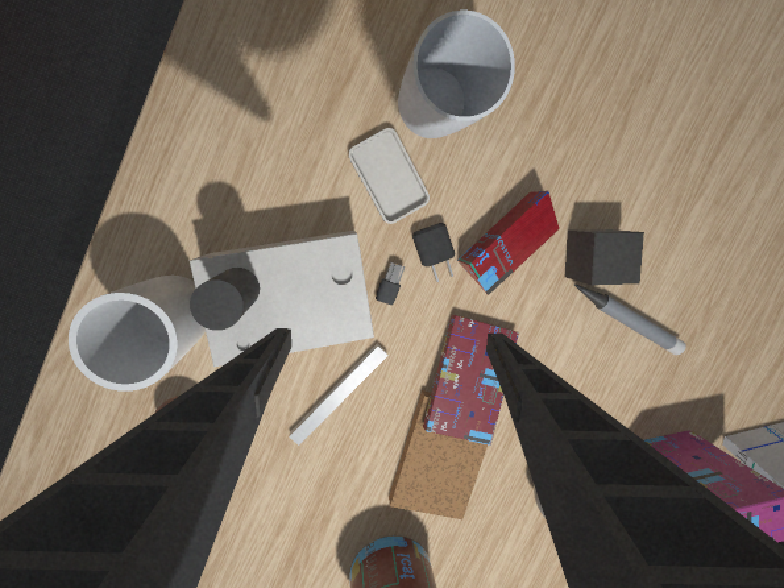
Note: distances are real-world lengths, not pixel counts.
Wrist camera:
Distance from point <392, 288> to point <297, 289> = 3.1 inches
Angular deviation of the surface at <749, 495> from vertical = 0 deg
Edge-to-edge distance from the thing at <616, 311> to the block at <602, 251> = 0.2 inches
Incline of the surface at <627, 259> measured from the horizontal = 0 deg
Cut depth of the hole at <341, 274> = 0.2 inches
